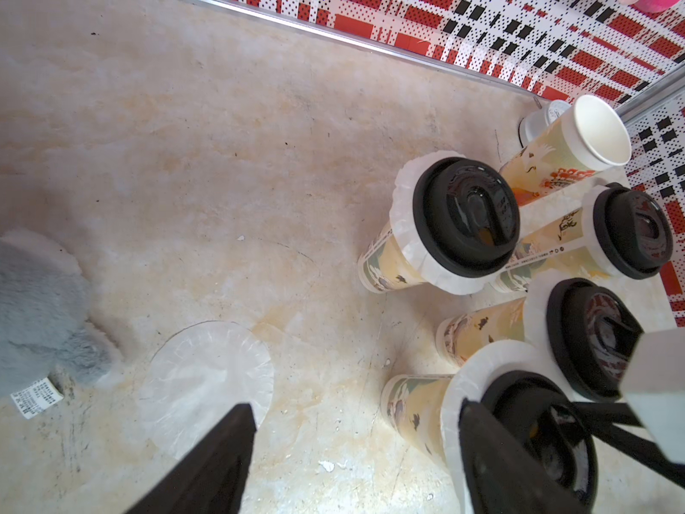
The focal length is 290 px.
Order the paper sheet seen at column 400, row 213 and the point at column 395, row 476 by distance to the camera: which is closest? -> paper sheet seen at column 400, row 213
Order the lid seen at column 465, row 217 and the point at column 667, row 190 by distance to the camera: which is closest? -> lid seen at column 465, row 217
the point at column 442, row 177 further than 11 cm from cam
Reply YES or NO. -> YES.
